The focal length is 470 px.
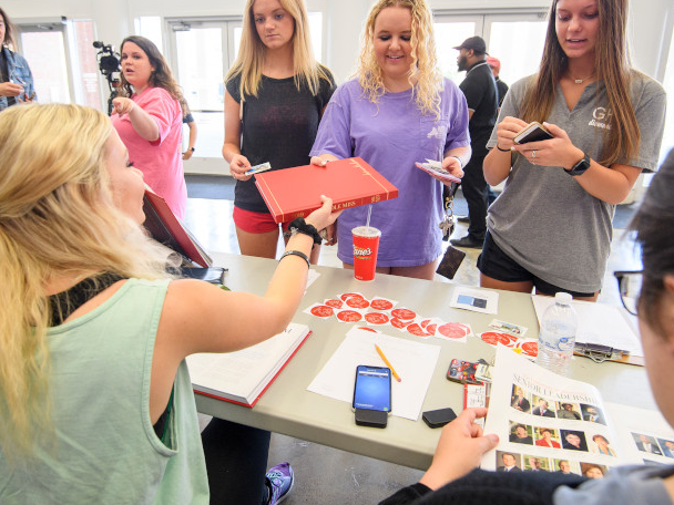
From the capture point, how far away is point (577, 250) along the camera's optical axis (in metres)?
1.53

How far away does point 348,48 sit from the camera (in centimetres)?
606

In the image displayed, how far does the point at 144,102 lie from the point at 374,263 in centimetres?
156

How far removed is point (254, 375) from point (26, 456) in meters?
0.45

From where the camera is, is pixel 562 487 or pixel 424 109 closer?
pixel 562 487

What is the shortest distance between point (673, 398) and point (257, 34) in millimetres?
2058

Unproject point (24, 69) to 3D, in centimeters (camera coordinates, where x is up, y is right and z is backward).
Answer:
(123, -210, -307)

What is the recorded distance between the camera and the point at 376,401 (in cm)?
99

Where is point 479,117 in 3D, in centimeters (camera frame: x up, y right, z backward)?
(121, 127, -419)

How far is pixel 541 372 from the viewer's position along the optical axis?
108cm

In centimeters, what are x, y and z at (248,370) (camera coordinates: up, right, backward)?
(-27, -20, -107)

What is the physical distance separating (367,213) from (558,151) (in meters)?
0.69

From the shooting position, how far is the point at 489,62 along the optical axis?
4.81 meters

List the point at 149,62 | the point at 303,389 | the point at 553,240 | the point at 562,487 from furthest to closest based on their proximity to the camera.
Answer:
the point at 149,62
the point at 553,240
the point at 303,389
the point at 562,487

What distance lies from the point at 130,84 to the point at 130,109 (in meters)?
0.69

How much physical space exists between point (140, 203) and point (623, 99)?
1389mm

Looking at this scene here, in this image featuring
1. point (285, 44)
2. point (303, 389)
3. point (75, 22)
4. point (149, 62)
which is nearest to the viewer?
point (303, 389)

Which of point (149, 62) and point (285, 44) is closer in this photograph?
point (285, 44)

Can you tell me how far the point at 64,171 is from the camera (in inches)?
29.3

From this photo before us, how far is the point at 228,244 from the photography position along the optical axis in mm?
4227

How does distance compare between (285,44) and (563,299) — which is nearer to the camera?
(563,299)

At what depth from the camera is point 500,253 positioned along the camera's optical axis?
5.56 feet

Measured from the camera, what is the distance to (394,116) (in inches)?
68.9
